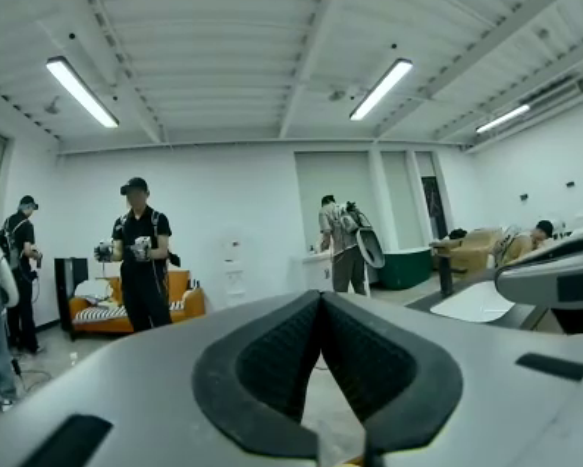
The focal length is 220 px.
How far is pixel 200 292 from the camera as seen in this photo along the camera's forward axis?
121.54 inches

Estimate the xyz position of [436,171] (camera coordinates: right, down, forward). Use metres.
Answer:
(3.232, -1.290, 4.184)

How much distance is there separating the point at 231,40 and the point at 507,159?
5606mm

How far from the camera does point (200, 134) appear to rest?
3070mm

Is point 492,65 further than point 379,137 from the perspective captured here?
No

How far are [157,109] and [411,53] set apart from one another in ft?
10.46

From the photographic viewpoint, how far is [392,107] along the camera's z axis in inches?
114.75

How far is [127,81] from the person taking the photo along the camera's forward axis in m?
1.71

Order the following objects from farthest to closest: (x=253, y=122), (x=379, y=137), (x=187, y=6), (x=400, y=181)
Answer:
(x=400, y=181) → (x=379, y=137) → (x=253, y=122) → (x=187, y=6)

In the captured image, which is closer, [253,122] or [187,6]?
[187,6]

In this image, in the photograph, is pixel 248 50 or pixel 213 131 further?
pixel 213 131

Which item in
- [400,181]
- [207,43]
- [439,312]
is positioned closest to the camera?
[439,312]

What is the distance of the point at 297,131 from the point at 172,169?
207.5cm

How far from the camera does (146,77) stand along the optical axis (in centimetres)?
177.6

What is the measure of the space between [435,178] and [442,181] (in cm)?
21.5

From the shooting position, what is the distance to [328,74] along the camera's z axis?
207.6cm

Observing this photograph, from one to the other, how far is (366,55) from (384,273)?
3.10 m

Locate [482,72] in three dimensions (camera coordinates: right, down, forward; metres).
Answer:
(2.609, -2.089, 1.860)

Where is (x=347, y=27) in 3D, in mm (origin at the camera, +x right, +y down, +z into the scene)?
(461, -1800, 1389)

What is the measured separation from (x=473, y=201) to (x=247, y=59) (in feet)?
17.70

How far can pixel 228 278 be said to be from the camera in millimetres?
2968

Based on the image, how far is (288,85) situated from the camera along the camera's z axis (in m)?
2.26

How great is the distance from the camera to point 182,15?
114.8cm
